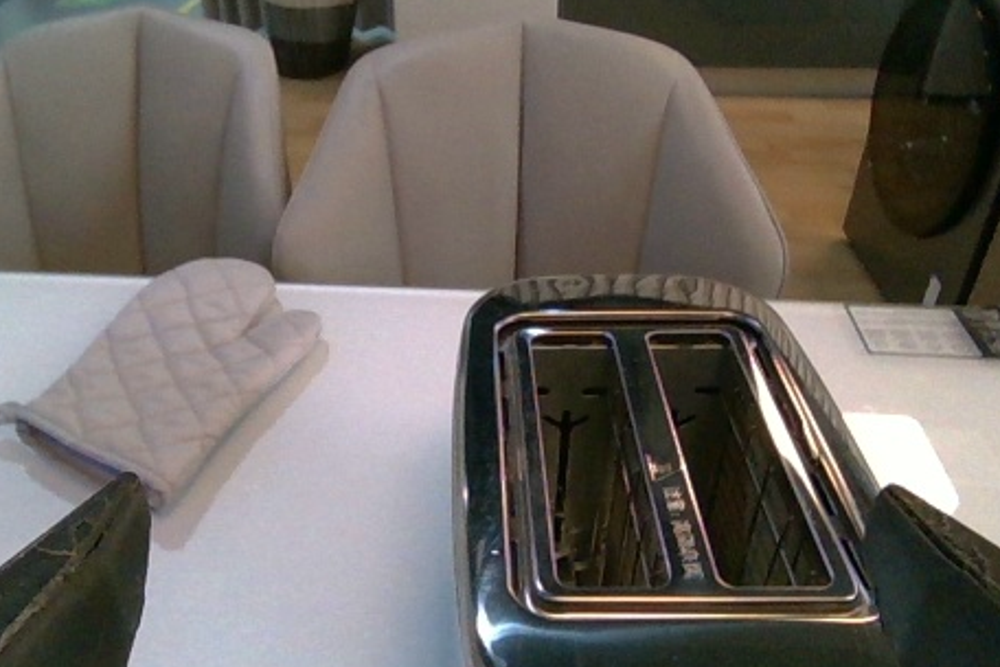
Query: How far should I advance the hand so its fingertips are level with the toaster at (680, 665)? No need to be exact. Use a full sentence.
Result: For the fingertips to be even with the toaster at (680, 665), the arm must advance 0.09 metres.
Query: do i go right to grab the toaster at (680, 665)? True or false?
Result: True.
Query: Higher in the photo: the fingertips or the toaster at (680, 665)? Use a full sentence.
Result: The fingertips are higher in the photo.
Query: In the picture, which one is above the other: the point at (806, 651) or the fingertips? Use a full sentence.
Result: In the picture, the fingertips are above the point at (806, 651).
